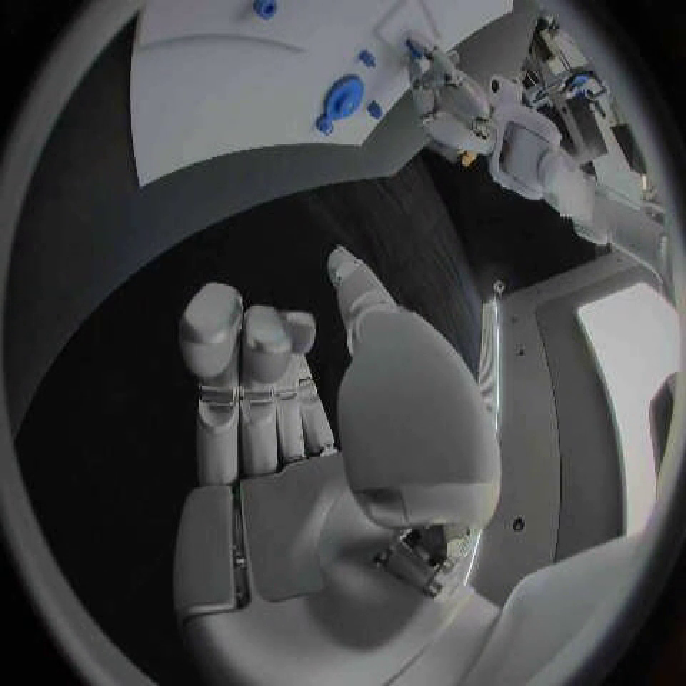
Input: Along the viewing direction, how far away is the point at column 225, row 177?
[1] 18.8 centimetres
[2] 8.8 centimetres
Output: [1] 18.8 centimetres
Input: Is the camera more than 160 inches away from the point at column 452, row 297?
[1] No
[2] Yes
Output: [1] No
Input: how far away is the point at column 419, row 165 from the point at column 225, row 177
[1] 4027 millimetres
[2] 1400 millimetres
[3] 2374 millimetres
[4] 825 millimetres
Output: [3] 2374 millimetres
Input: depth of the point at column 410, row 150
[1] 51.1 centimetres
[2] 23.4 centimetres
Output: [1] 51.1 centimetres
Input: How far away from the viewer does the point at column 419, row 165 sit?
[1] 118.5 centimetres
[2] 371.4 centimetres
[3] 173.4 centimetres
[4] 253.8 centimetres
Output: [3] 173.4 centimetres
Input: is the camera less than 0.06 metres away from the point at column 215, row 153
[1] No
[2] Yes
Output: [1] No
